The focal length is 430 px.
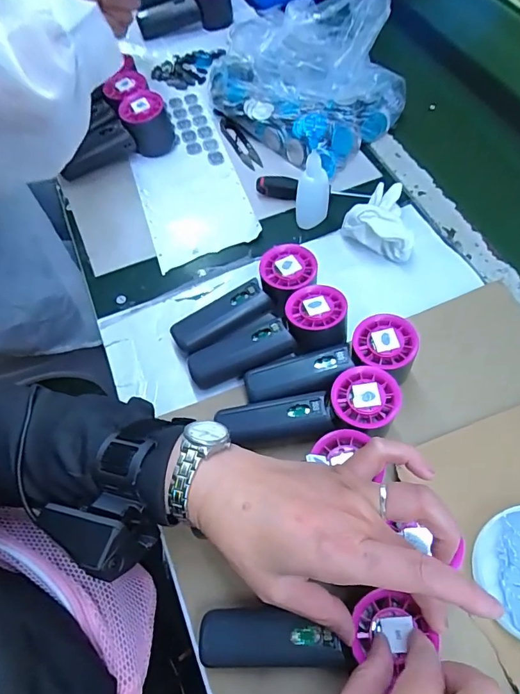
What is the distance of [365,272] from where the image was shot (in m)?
0.50

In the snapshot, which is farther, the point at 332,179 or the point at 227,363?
the point at 332,179

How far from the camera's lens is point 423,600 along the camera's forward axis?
0.777 ft

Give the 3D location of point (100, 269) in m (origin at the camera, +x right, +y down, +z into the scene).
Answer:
(-0.182, -0.083, 0.528)

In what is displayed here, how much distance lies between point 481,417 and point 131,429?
0.993ft

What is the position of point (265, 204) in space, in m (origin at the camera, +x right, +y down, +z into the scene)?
(0.010, -0.171, 0.562)

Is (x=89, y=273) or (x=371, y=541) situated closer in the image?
(x=371, y=541)

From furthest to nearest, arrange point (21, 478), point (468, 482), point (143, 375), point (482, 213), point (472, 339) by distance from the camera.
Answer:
point (482, 213), point (143, 375), point (472, 339), point (468, 482), point (21, 478)

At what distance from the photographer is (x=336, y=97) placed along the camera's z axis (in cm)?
58.6

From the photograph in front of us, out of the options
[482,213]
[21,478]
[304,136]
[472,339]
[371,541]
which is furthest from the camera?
[482,213]

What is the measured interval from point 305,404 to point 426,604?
0.17m

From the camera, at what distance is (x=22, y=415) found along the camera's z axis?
30.4cm

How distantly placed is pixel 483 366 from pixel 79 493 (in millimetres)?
361

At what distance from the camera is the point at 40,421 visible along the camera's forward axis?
29.5 cm

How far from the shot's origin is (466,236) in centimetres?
50.9

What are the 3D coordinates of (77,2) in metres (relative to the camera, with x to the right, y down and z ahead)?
(-0.169, -0.319, 0.468)

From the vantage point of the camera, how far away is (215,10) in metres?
0.79

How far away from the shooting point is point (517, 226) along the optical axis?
0.62 meters

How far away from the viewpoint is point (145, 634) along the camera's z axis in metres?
0.33

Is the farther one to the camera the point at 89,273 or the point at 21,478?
the point at 89,273

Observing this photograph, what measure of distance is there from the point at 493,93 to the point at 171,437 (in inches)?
28.36

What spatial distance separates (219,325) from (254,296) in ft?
0.15

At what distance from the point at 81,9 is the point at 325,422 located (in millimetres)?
459
